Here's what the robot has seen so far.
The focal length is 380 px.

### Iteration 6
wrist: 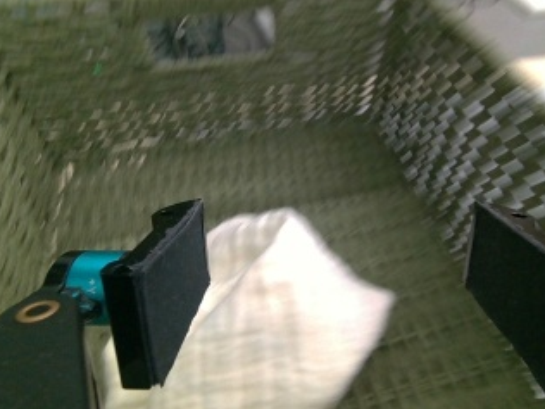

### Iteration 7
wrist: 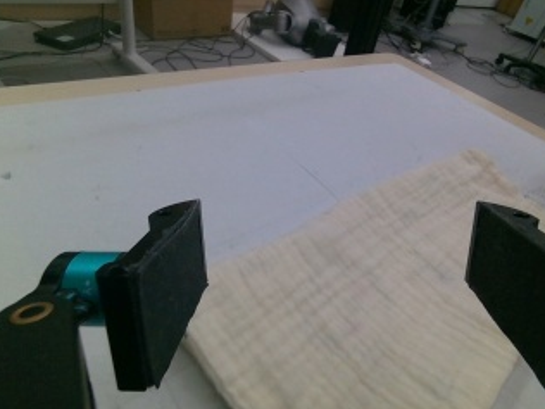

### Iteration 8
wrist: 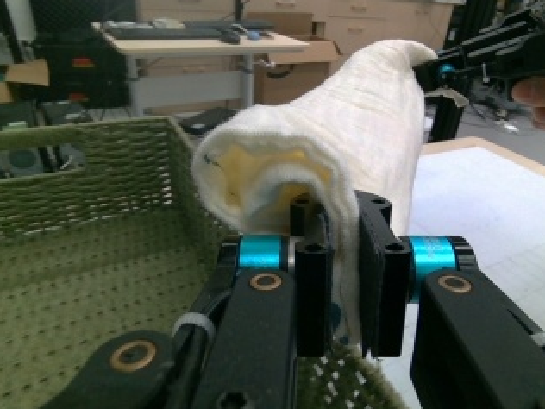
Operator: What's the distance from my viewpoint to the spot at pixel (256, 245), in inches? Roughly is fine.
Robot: 3 in
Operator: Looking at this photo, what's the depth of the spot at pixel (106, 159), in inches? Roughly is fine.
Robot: 16 in
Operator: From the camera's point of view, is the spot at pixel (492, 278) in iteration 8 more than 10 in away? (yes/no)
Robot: Yes
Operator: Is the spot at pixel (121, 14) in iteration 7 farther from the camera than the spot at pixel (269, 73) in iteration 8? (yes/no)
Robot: No
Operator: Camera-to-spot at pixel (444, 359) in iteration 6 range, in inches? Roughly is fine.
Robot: 8 in
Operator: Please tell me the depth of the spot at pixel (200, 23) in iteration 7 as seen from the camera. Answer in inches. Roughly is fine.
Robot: 90 in
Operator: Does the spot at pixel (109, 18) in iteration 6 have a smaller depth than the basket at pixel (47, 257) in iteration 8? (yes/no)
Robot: Yes
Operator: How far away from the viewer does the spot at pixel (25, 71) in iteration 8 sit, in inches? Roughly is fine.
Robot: 90 in
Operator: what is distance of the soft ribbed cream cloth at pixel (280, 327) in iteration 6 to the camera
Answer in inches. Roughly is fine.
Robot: 8 in
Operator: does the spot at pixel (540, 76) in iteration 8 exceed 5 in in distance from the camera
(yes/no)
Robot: Yes
